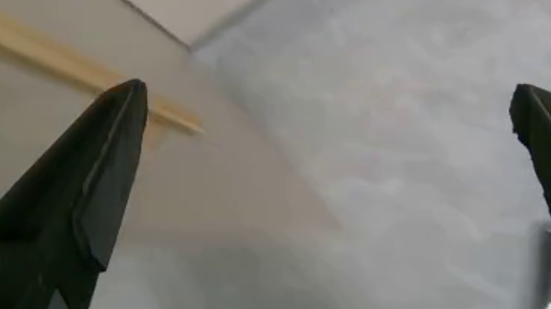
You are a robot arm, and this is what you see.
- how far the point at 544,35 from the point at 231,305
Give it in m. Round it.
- 0.66 meters
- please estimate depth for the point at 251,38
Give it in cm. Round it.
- 89 centimeters
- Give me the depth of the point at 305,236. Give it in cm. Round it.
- 81 centimeters
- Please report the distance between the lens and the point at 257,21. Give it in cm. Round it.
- 89 centimeters
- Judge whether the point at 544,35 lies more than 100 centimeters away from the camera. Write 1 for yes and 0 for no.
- 0
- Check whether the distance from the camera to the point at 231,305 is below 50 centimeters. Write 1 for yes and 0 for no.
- 0
